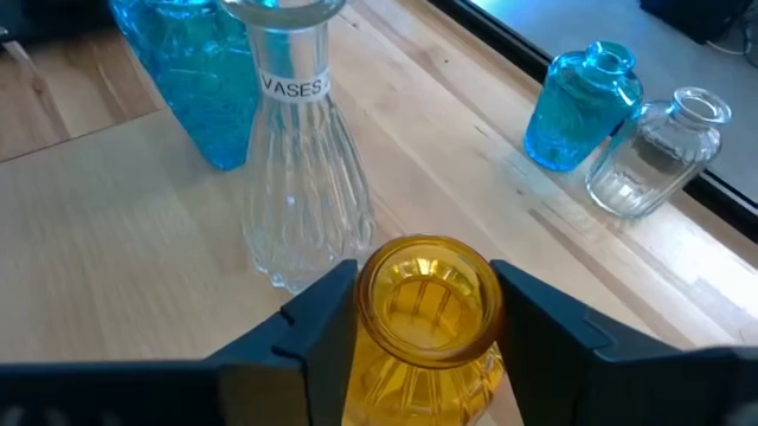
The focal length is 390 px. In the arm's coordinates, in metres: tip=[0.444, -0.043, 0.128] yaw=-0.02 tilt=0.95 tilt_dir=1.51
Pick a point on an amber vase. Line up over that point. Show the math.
Amber vase: pixel (428, 314)
Going straight down, the gripper lands at: (423, 280)
Gap right in the image ≈ 0.000 m
Gap up in the image ≈ -0.010 m
Image right, in the arm's axes = (cos(yaw), sin(yaw)) = (cos(-0.02), sin(-0.02)) = (1.000, -0.020)
Image up, in the arm's axes = (-sin(yaw), cos(yaw)) = (0.020, 1.000)
Move = gap right × image right + gap up × image up = 0.000 × (1.000, -0.020) + (-0.010) × (0.020, 1.000) = (0.000, -0.010) m
Target = tip + move = (0.444, -0.043) + (0.000, -0.010) = (0.444, -0.053) m
Length of the move = √(0.000² + (-0.010)²) = 0.010 m
Already lined up (within 0.02 m)? 0.010 < 0.02, so yes
